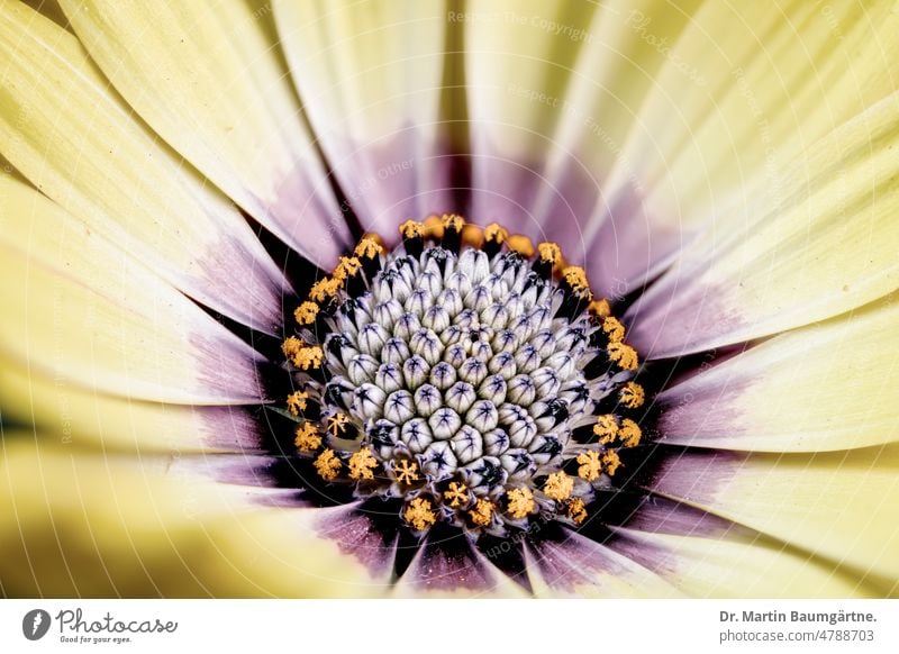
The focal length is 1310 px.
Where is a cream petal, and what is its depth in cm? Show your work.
Position in the image: (737, 569)
Edges: (611, 546), (881, 591)
Apparent span = √((881 − 611)² + (591 − 546)²) = 274 px
True span ≈ 1.1 cm
Depth = focal length × true span / apparent span = 1310 × 1.1 / 274 = 5.3 cm
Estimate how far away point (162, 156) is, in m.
0.054
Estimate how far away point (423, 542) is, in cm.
5.1
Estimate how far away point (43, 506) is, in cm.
5.2
